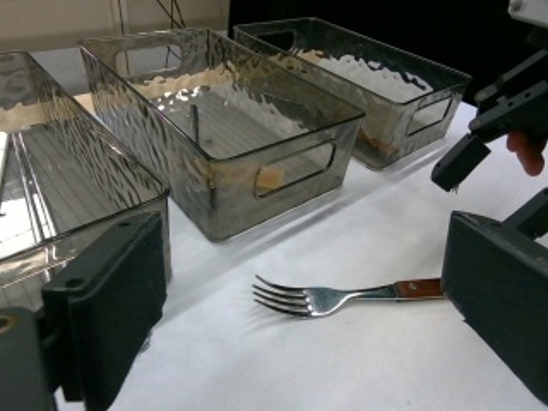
Q: Camera-to-point at (314, 41) range? A rough figure will do.
A: 23 inches
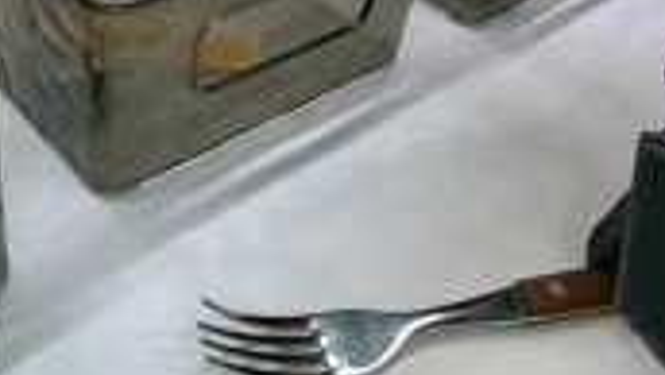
Q: Camera-to-point at (102, 365) range? A rough figure will do.
A: 9 inches
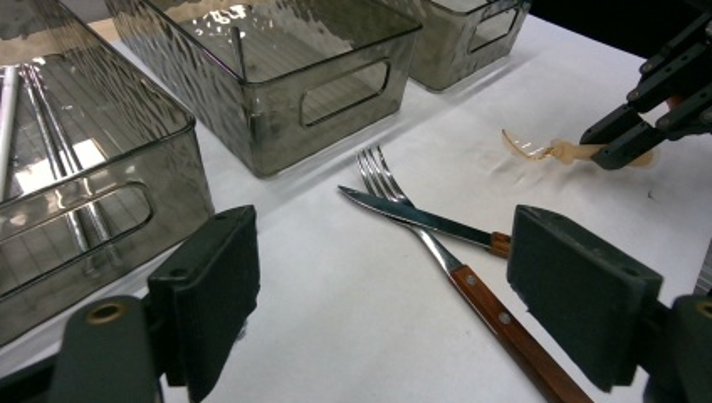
Q: Camera-to-point at (543, 294) range? A rough figure will do.
A: 3 inches
